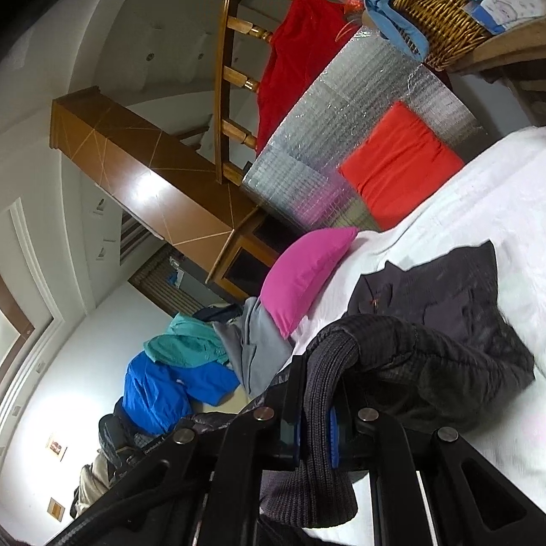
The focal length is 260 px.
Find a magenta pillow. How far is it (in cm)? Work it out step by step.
Location: (296, 278)
Edges: (272, 316), (329, 228)
Size in the image = sqrt((329 - 272)^2 + (316 - 228)^2) = 105 px
Physical size: about 36.3 cm
Distance = focal length * physical size / size in the image = 260 * 36.3 / 105 = 89.9 cm
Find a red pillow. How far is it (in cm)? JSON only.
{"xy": [402, 163], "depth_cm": 84.8}
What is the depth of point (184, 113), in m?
2.513
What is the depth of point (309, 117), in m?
0.936
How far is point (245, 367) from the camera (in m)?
1.037
